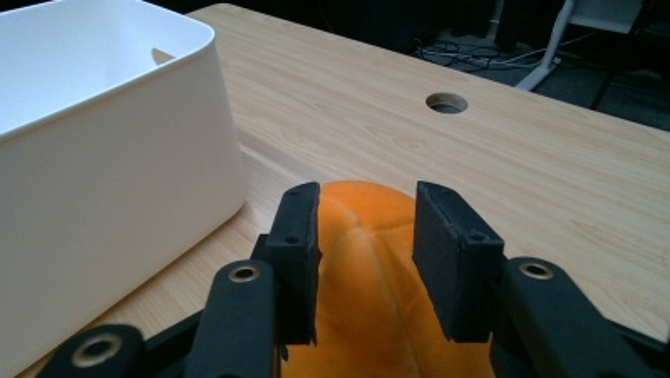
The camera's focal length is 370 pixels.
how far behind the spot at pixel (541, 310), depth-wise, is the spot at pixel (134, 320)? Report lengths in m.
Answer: 0.194
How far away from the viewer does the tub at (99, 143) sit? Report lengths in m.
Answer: 0.189
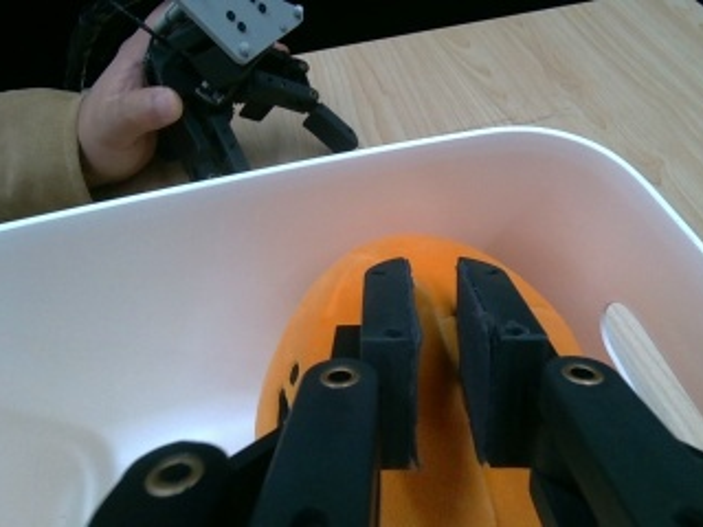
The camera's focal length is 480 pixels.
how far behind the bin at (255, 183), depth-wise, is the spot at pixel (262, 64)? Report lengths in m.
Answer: 0.173
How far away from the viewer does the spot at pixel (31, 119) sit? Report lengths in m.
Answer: 0.296
